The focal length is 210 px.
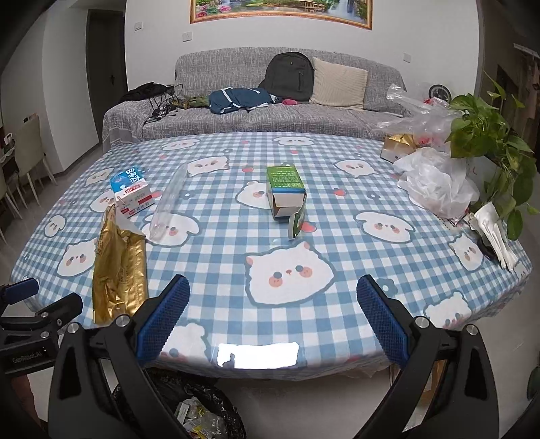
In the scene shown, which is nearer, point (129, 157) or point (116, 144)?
point (129, 157)

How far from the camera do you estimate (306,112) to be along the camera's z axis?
1.045 m

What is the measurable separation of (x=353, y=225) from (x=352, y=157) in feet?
0.866

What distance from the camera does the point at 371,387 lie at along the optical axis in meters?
0.436

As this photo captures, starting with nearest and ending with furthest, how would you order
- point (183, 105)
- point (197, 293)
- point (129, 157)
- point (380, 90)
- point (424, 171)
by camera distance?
point (197, 293), point (424, 171), point (129, 157), point (183, 105), point (380, 90)

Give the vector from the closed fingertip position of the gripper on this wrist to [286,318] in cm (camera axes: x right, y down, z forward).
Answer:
(1.0, 6.4, 6.6)

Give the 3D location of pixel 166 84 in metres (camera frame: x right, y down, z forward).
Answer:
(-0.967, -1.199, 1.369)

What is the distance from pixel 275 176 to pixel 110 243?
0.241 m

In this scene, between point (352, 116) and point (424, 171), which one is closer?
point (424, 171)

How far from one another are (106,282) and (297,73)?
5.177 feet

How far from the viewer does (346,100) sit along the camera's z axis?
4.143 feet

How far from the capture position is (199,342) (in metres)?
0.169

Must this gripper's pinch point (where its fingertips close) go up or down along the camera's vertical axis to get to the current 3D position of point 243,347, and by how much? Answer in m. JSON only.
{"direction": "down", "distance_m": 0.084}

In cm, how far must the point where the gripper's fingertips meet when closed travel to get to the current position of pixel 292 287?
10.4

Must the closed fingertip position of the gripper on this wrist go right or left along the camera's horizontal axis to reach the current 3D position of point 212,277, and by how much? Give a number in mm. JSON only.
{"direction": "left", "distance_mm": 75}

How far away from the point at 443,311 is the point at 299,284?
0.663 ft

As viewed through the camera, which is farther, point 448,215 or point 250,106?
point 250,106

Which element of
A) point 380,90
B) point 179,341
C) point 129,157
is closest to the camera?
point 179,341

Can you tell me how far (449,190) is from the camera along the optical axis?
300 millimetres

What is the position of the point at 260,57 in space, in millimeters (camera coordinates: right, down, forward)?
(-112, -1233, 1232)

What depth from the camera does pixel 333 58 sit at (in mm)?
1230

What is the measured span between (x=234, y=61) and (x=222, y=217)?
5.043 feet

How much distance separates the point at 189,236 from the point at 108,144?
121.1cm

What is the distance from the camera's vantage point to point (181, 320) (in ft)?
0.602

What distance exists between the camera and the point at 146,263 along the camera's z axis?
23.4cm

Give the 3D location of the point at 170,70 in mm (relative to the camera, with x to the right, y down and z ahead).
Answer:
(-915, -1301, 1291)

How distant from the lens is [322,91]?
1.246 meters
